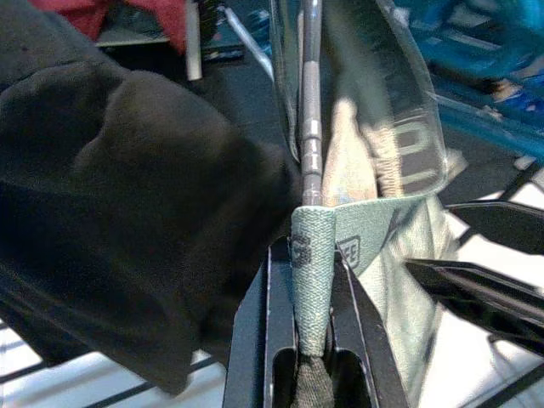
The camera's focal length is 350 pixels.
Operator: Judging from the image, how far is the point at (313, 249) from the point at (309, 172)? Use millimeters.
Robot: 17 mm
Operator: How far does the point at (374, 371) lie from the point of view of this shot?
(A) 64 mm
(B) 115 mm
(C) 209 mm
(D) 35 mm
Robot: (A)
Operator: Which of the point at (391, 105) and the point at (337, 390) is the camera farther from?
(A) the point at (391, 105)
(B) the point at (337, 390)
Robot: (A)
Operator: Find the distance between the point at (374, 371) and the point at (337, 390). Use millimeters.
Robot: 10 mm
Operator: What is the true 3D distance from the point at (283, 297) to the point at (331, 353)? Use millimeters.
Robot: 15 mm
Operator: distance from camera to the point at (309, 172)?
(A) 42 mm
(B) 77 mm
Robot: (B)
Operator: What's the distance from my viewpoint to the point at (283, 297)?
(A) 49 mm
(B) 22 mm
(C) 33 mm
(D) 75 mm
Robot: (D)
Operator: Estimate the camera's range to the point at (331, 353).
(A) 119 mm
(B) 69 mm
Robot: (B)
